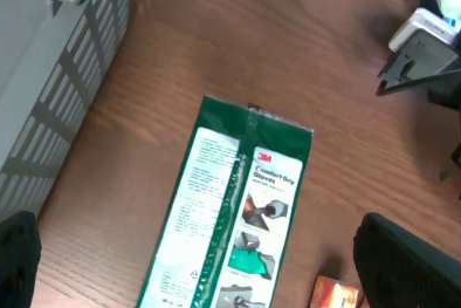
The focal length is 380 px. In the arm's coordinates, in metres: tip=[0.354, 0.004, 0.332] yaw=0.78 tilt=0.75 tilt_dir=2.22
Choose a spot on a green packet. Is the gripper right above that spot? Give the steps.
Green packet: pixel (217, 262)
Going straight down, the gripper lands at: (157, 214)
Offset right in the picture ≈ 0.065 m
Offset up in the picture ≈ -0.048 m
Picture right, in the arm's axes = (cos(yaw), sin(yaw)) = (cos(0.78), sin(0.78)) = (0.711, 0.703)
Picture up, in the arm's axes = (-sin(yaw), cos(yaw)) = (-0.703, 0.711)
Move = offset right × picture right + offset up × picture up = 0.065 × (0.711, 0.703) + (-0.048) × (-0.703, 0.711) = (0.080, 0.012) m
New position = tip + move = (0.354, 0.004) + (0.080, 0.012) = (0.434, 0.016) m
Distance to move = √(0.080² + 0.012²) = 0.081 m
Lined up (within 0.02 m)? 0.081 ≥ 0.02, so no
